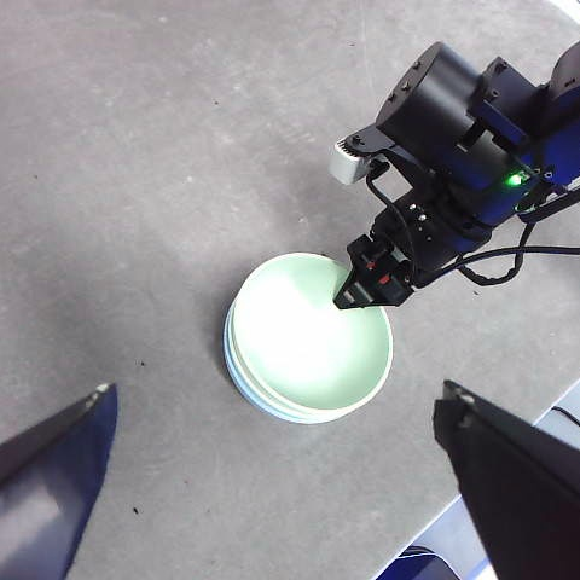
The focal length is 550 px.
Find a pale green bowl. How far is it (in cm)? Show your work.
Pixel: (319, 357)
Edges: (249, 275), (366, 400)
Span in the image = sqrt((366 - 249)^2 + (400 - 275)^2) = 171 px
Physical span: about 15.1 cm
Distance = focal length * physical span / span in the image = 550 * 15.1 / 171 = 48.6 cm
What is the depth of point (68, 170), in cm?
59.4
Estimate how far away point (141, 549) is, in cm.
42.4
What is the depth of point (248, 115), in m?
0.679
